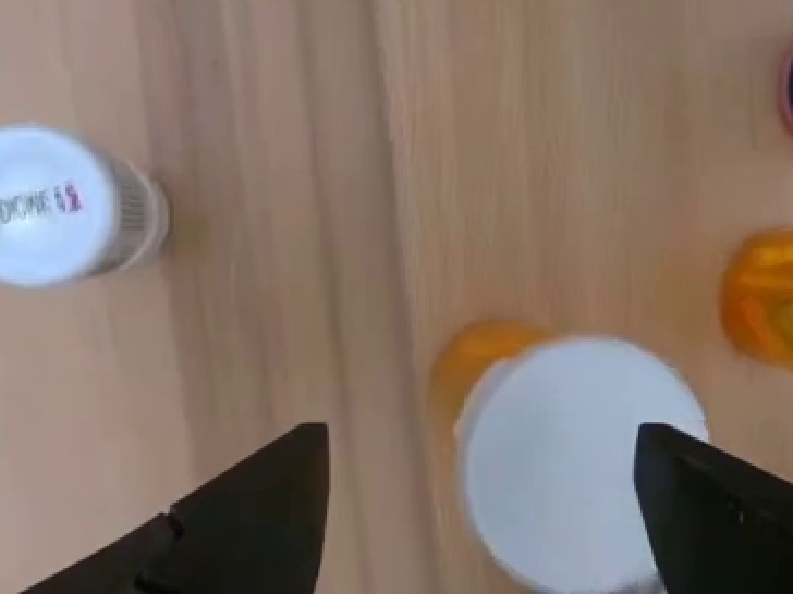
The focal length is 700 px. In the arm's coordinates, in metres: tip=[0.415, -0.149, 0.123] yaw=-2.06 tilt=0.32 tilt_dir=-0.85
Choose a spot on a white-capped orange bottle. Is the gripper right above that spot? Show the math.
White-capped orange bottle: at (556, 466)
Spot straight below the gripper: (481, 434)
Offset right in the image ≈ 0.014 m
Offset up in the image ≈ -0.006 m
Image right, in the arm's axes = (cos(yaw), sin(yaw)) = (cos(-2.06), sin(-2.06)) = (-0.470, -0.883)
Image up, in the arm's axes = (-sin(yaw), cos(yaw)) = (0.883, -0.470)
Move = offset right × image right + offset up × image up = 0.014 × (-0.470, -0.883) + (-0.006) × (0.883, -0.470) = (-0.012, -0.010) m
New position = tip + move = (0.415, -0.149) + (-0.012, -0.010) = (0.403, -0.159) m
Length of the move = √((-0.012)² + (-0.010)²) = 0.016 m
Lined up (within 0.02 m)? 0.016 < 0.02, so yes
